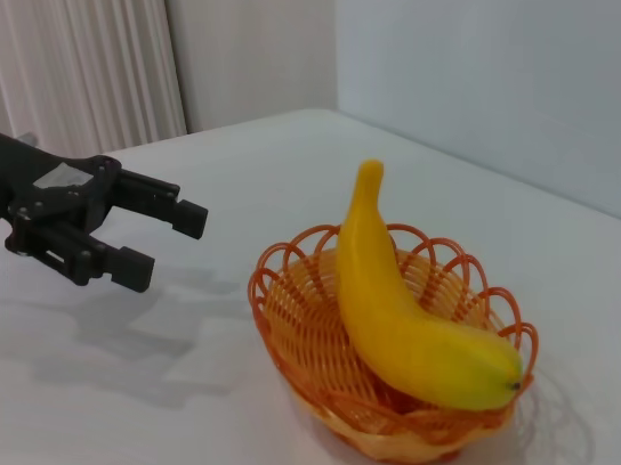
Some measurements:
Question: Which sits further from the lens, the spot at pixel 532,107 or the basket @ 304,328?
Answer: spot at pixel 532,107

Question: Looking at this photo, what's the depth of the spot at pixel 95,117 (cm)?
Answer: 205.7

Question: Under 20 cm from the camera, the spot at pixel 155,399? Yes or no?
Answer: no

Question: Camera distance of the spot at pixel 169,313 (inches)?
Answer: 17.7

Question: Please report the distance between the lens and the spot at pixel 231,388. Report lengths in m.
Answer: 0.375

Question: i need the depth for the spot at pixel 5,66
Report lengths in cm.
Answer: 187.1

